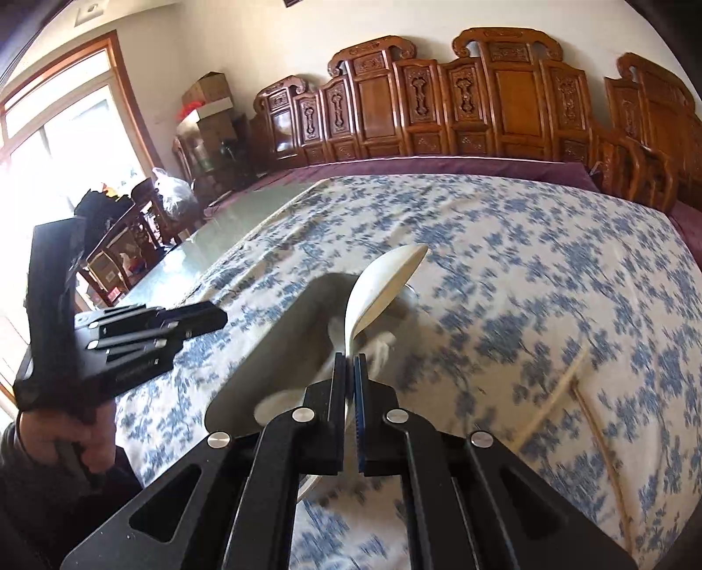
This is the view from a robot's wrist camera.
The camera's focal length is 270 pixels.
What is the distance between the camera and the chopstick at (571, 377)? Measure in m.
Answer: around 0.18 meters
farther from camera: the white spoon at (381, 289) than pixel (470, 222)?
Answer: no
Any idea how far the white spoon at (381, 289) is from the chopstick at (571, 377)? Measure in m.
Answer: around 0.21 meters
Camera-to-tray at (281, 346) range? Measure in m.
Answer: around 0.27 meters
